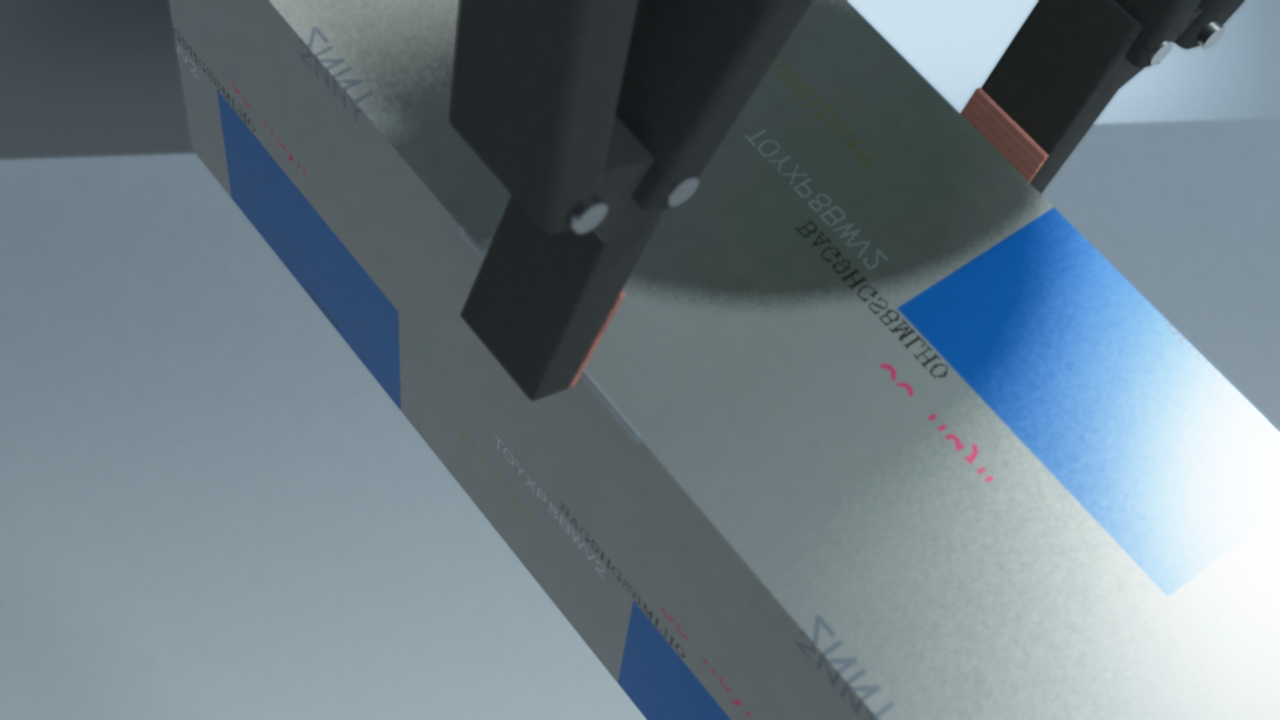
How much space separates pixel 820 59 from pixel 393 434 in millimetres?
1100

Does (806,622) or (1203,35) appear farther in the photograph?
(1203,35)

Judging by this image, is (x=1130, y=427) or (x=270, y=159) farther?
(x=270, y=159)

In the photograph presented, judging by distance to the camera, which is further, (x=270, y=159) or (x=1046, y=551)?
(x=270, y=159)

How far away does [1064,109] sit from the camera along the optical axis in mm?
329

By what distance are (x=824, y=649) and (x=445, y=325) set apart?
0.084 metres

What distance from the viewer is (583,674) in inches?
34.78

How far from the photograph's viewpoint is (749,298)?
287mm

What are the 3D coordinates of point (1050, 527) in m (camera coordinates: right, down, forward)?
(0.052, 0.021, 0.273)

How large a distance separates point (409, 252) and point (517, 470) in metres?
0.037

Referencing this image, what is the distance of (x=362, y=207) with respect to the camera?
1.047 ft

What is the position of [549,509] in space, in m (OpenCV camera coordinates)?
(-0.013, 0.022, 0.319)

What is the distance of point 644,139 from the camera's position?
24.7 centimetres

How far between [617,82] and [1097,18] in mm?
121

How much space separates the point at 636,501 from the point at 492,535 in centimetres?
83.8

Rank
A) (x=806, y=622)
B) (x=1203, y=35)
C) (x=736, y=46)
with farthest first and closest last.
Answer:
(x=1203, y=35), (x=806, y=622), (x=736, y=46)

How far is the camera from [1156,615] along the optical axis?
0.268 m

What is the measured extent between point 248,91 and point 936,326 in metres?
0.117

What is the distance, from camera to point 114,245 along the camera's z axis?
2.557 metres

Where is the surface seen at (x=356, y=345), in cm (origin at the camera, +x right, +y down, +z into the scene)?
(-4.7, -0.2, 35.9)

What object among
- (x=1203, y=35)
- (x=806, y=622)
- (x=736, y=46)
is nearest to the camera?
(x=736, y=46)

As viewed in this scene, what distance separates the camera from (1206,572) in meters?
0.271

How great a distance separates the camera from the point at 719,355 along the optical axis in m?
0.282
